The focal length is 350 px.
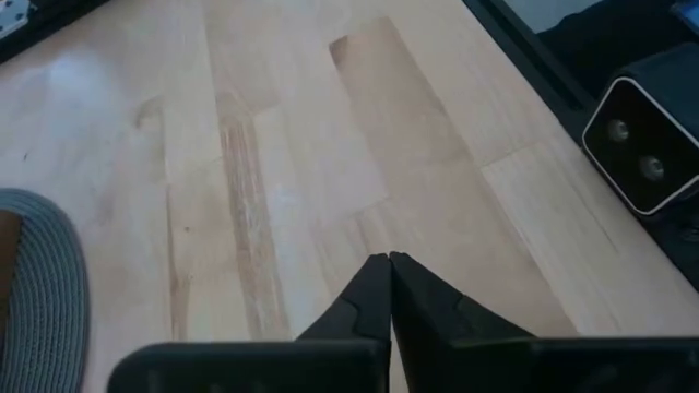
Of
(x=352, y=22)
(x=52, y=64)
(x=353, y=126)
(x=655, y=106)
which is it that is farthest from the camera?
(x=52, y=64)

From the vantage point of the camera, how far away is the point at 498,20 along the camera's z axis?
0.699 feet

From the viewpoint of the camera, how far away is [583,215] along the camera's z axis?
0.154 meters

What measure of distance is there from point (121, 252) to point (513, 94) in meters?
0.262

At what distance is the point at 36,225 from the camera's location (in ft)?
0.901

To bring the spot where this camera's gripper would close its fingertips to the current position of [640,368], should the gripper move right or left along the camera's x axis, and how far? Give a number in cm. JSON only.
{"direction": "right", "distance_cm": 1.9}

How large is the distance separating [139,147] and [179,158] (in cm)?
4.8

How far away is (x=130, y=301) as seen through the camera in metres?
0.215

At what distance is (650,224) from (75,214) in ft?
1.158

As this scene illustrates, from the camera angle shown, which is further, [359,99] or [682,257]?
[359,99]

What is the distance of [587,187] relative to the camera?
15.8 cm

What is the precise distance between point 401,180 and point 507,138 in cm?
5.8

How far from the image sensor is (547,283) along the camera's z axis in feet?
0.485

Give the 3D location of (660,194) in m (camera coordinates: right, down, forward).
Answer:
(0.107, -0.002, 0.122)

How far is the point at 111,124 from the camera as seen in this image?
29.9 cm

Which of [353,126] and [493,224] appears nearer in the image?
[493,224]

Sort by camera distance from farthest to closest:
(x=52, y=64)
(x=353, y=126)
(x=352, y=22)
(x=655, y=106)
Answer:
(x=52, y=64)
(x=352, y=22)
(x=353, y=126)
(x=655, y=106)

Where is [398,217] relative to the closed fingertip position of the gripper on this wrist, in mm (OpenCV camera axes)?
(13, -10, 72)

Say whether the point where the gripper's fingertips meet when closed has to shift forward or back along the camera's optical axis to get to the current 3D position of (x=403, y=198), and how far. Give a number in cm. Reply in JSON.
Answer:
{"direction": "forward", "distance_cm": 7.5}

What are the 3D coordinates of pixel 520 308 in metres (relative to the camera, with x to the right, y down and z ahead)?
(0.070, 0.045, 0.147)

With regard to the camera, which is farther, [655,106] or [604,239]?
[604,239]

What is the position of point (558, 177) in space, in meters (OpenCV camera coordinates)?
(0.096, -0.011, 0.164)

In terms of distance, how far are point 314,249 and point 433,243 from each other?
6.3cm

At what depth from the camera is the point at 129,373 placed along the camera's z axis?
0.116 ft

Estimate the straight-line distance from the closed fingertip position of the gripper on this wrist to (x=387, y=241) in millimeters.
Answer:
69

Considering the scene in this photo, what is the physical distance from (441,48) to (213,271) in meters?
0.192

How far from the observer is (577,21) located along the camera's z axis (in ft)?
0.643
